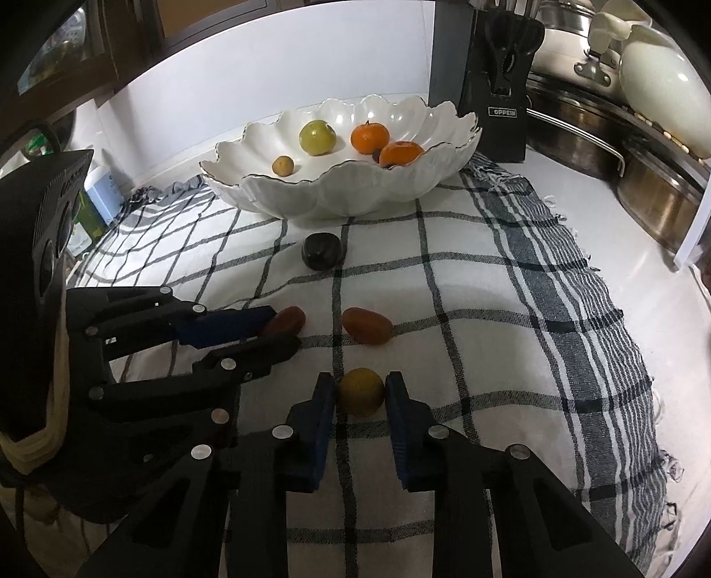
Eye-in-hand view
does the camera sit more than 6 inches from the spot at pixel (181, 263)
Yes or no? Yes.
Depth reading at the spot at pixel (335, 321)? Answer in a sentence. The z-distance from the camera to the spot at pixel (335, 321) is 6.4 inches.
Is the camera closer to the spot at pixel (210, 424) than to the spot at pixel (282, 396)? Yes or no? Yes.
please estimate depth for the spot at pixel (404, 472)
Tell me briefly. The spot at pixel (404, 472) sits 2.7 inches from the camera.
Does the spot at pixel (232, 367) lie farther from the camera than the spot at pixel (394, 209)? Yes or no? No.
Between the spot at pixel (282, 396) and the spot at pixel (404, 472), what's the distance? Answer in a sentence. The estimated distance from the spot at pixel (404, 472) to the spot at pixel (282, 396) is 3.4 inches.
